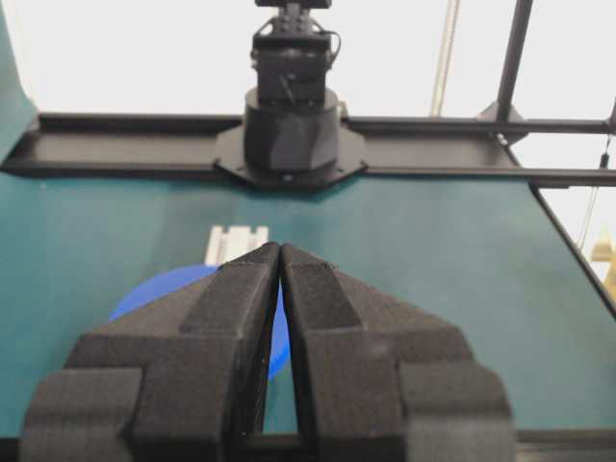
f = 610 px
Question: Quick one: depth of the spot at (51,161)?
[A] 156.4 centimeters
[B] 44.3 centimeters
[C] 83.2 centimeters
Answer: C

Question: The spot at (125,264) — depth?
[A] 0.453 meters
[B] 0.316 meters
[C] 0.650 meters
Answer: C

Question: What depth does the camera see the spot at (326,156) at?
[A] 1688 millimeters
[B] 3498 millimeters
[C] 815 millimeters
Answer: C

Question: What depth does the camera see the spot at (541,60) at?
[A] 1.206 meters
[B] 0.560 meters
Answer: A

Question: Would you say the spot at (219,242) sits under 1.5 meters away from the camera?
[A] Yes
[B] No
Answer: A

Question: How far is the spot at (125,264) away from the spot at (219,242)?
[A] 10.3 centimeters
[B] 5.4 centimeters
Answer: A

